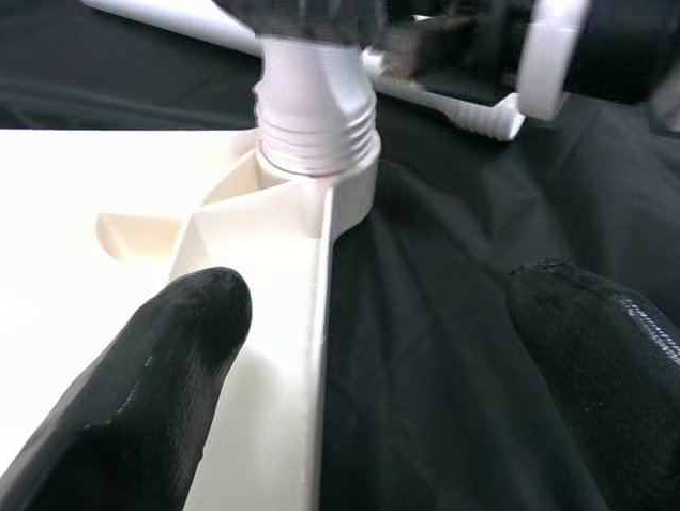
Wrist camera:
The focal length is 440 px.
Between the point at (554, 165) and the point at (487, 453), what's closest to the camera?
The point at (487, 453)
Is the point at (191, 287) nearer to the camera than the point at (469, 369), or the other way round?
The point at (191, 287)
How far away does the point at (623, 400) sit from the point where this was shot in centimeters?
6.4 cm
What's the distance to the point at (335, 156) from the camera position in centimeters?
19.8 cm
